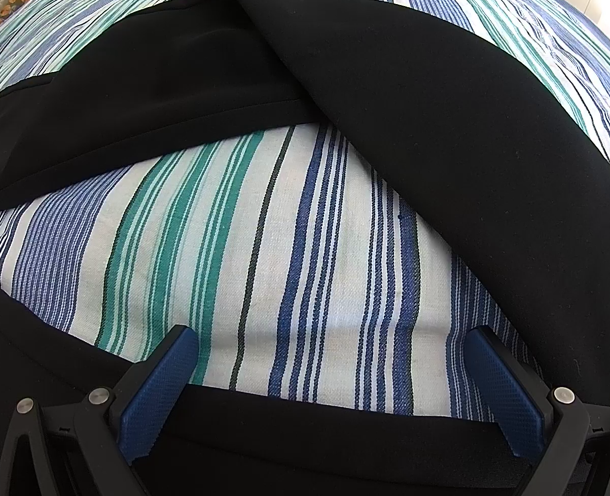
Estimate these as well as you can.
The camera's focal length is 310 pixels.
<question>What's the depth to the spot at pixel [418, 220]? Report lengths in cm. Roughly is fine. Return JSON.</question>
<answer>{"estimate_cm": 11}</answer>
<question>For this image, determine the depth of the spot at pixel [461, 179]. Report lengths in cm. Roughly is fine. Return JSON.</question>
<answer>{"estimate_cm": 10}</answer>
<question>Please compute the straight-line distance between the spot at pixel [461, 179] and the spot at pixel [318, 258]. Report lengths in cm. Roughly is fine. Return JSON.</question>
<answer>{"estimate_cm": 6}</answer>
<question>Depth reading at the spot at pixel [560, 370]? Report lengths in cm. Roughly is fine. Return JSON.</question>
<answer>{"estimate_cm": 7}</answer>
